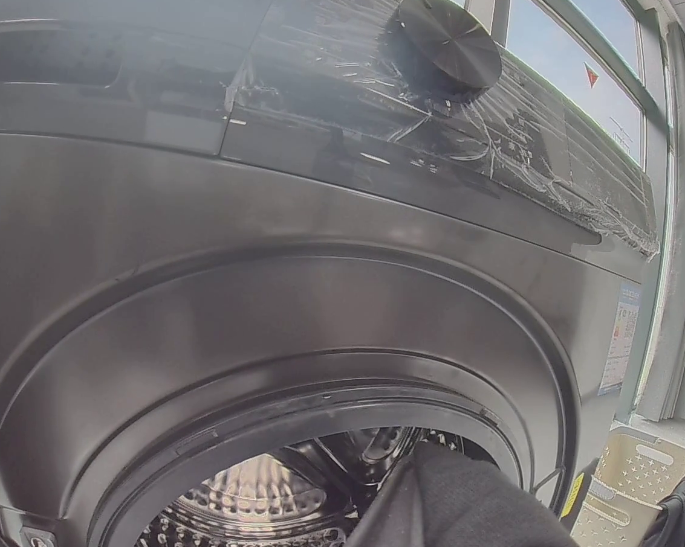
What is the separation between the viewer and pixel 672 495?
0.899ft

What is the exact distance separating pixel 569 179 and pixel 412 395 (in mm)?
164

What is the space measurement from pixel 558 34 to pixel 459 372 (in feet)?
5.43

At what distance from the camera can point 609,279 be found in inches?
7.68

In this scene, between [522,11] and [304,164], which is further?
[522,11]

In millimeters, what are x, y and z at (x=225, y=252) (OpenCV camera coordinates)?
(-44, -8, 118)

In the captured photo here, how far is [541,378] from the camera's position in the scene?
186 millimetres

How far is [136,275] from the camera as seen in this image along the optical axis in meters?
0.11

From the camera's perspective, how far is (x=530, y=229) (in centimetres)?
15.8

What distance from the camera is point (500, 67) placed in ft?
0.41

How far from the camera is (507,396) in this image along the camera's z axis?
18.2 centimetres

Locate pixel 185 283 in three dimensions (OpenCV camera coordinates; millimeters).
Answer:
(-60, 3, 118)

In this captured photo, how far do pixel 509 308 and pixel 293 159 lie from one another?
0.462 feet

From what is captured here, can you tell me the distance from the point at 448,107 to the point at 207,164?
10.3 cm

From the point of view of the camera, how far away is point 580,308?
185mm

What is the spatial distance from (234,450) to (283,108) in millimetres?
139

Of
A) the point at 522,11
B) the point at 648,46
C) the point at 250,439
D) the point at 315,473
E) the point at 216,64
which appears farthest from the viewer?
the point at 648,46

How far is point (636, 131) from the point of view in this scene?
1294 mm

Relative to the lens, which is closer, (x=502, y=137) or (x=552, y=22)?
(x=502, y=137)

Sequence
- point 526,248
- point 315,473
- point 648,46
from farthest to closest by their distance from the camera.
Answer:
1. point 648,46
2. point 315,473
3. point 526,248

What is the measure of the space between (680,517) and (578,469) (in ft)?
1.29

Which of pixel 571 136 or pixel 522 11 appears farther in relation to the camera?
pixel 522 11

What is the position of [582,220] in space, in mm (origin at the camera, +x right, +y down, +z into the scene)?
(159, -40, 171)
